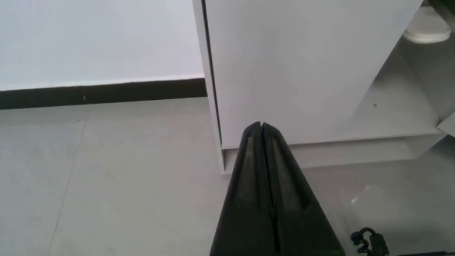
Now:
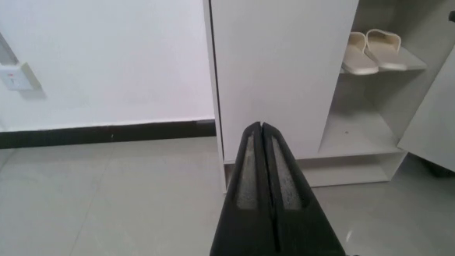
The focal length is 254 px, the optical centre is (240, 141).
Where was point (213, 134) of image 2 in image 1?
[208, 95]
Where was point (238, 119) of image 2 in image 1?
[238, 102]
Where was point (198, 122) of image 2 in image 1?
[187, 80]
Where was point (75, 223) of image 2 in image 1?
[50, 209]
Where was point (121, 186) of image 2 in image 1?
[100, 163]
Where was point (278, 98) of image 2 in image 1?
[297, 77]
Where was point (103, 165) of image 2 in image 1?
[77, 135]
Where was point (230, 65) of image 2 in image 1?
[227, 30]
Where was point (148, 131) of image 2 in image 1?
[128, 92]
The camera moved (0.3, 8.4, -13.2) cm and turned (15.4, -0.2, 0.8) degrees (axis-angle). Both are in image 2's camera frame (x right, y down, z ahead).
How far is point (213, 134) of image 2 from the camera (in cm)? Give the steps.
Same point in image 1: (208, 95)
Lens distortion: small
Corrected for the turn = (208, 95) rotated by (-15.4, 0.2, -0.8) degrees = (209, 164)
Parallax in y = 164 - 134 = 30 px
Pixels from centre = 164 - 141 = 23 px
Depth = (focal length × move down - pixels from centre × move ahead) / parallax = (254 × 8.4 - 23 × (-13.2)) / 30 = (2133.6 - (-303.6)) / 30 = 2437.2 / 30 = 81.2 cm
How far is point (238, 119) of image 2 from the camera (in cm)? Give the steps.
Same point in image 1: (238, 102)
Lens distortion: small
Corrected for the turn = (238, 102) rotated by (-15.4, 0.2, -0.8) degrees = (239, 171)
Parallax in y = 171 - 119 = 52 px
Pixels from centre = 171 - 141 = 30 px
Depth = (focal length × move down - pixels from centre × move ahead) / parallax = (254 × 8.4 - 30 × (-13.2)) / 52 = (2133.6 - (-396)) / 52 = 2529.6 / 52 = 48.6 cm
